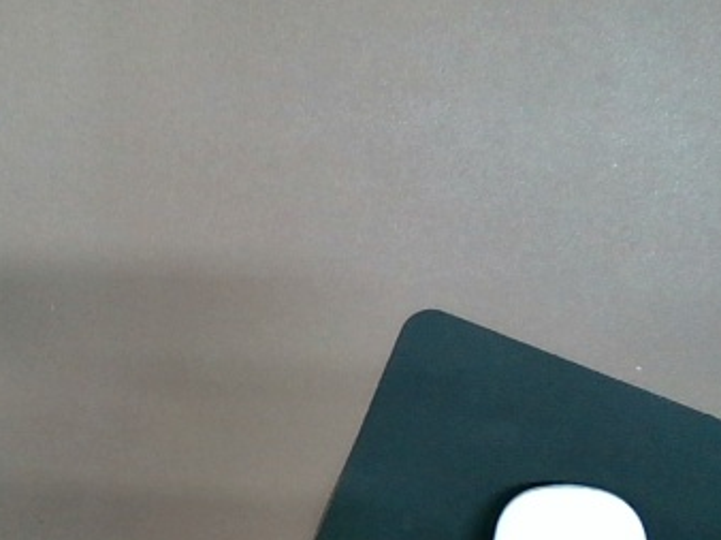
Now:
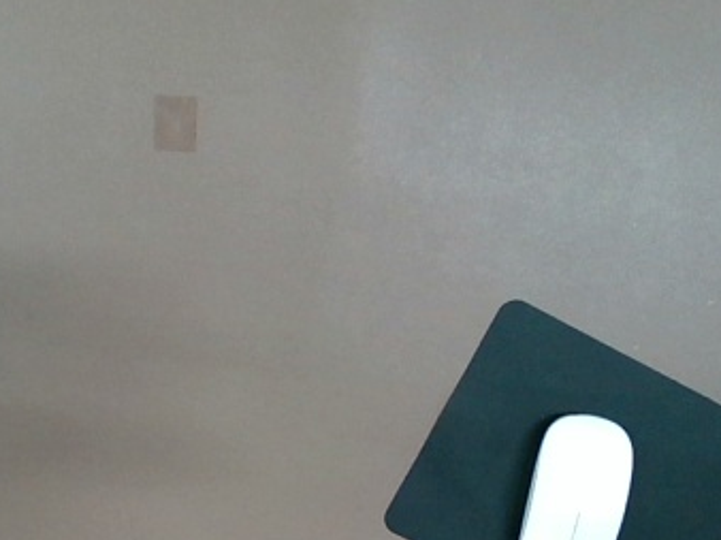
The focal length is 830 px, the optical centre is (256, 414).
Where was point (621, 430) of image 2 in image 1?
[625, 504]
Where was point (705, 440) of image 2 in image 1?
out of view
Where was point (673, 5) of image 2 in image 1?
out of view
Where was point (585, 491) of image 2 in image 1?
out of view
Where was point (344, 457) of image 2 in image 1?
out of view
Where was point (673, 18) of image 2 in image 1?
out of view
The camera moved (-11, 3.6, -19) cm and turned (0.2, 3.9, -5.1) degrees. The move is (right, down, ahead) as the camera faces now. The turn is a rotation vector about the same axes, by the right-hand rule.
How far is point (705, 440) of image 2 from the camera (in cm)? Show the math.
In image 1: out of view, so can't triangulate
Estimated depth ≈ 50.9 cm
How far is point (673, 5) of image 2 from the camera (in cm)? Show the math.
In image 1: out of view, so can't triangulate
Estimated depth ≈ 44.9 cm
